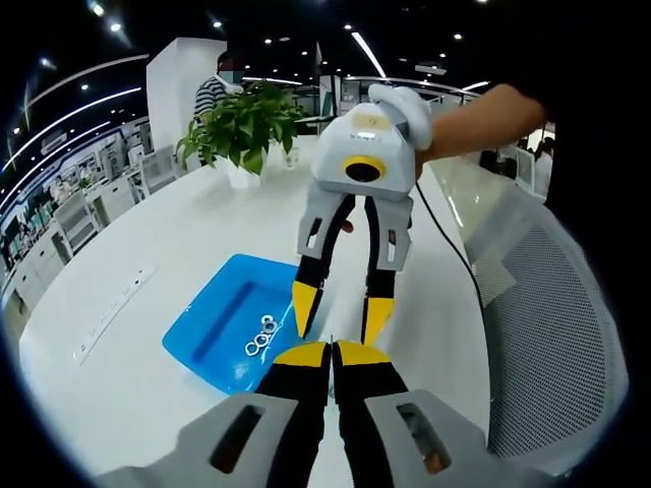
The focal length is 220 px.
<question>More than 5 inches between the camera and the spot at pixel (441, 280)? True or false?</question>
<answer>true</answer>
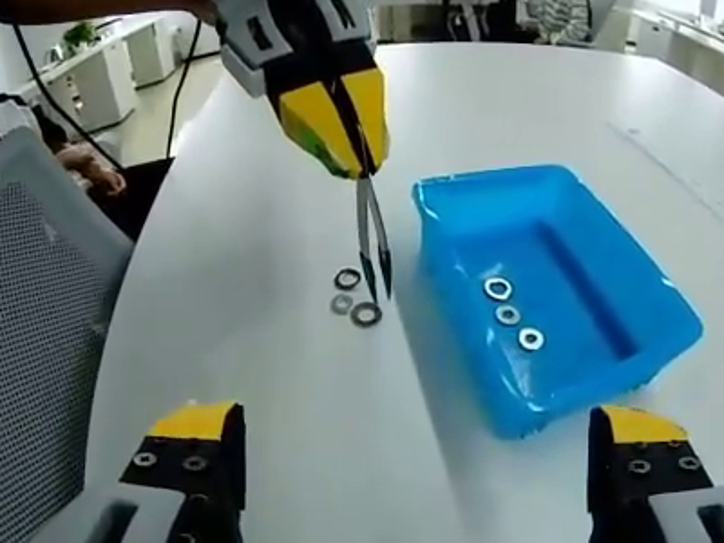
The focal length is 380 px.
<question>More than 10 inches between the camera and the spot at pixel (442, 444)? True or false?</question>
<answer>false</answer>
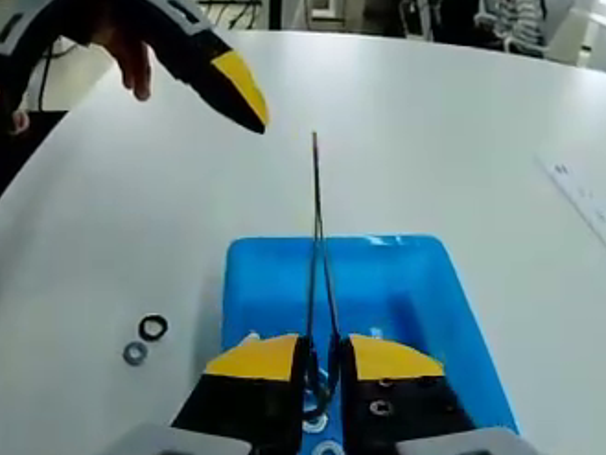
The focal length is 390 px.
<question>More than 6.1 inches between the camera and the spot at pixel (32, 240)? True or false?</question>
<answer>true</answer>
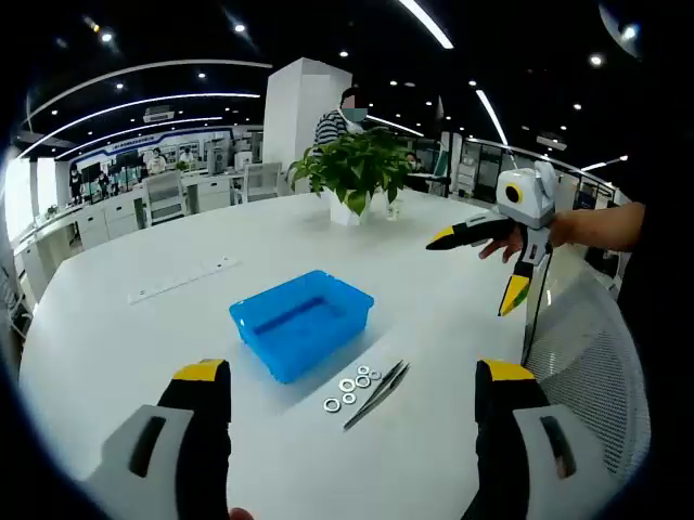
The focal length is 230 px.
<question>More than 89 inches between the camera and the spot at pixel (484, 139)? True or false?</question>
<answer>true</answer>
